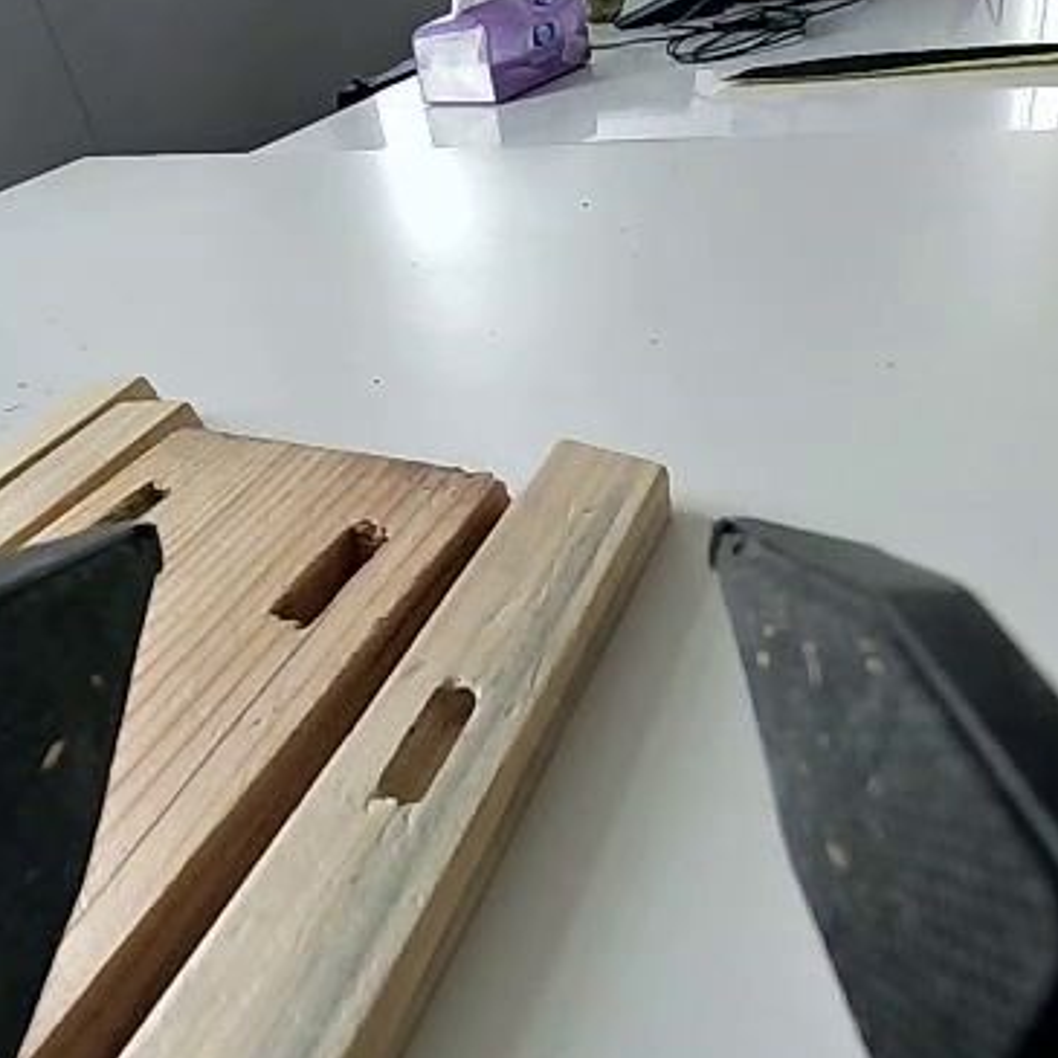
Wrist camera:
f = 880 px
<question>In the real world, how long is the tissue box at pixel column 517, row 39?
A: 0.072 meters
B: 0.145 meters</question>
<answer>B</answer>
